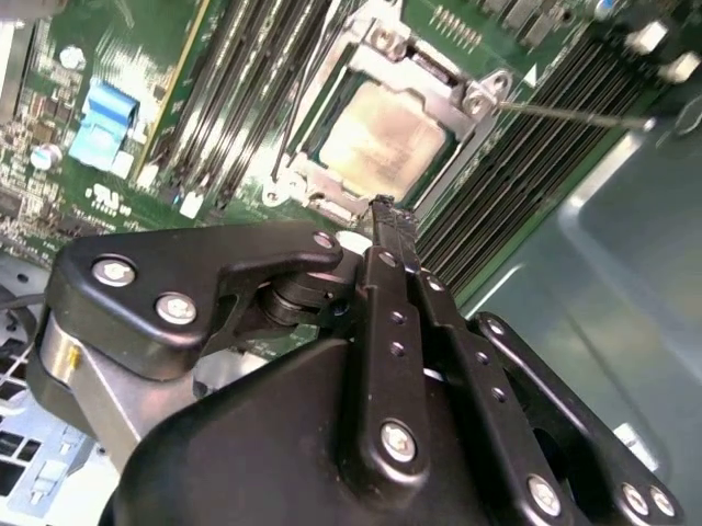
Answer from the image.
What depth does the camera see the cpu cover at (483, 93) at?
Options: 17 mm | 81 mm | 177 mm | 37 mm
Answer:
177 mm
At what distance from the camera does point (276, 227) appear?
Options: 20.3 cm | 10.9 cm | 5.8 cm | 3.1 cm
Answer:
10.9 cm
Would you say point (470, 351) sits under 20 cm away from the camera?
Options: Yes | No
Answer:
Yes
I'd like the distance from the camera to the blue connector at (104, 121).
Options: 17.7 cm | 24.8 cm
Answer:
17.7 cm
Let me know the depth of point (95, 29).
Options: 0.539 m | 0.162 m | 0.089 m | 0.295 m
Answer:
0.162 m
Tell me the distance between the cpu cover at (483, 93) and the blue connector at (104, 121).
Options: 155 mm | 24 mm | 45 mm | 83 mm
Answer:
155 mm
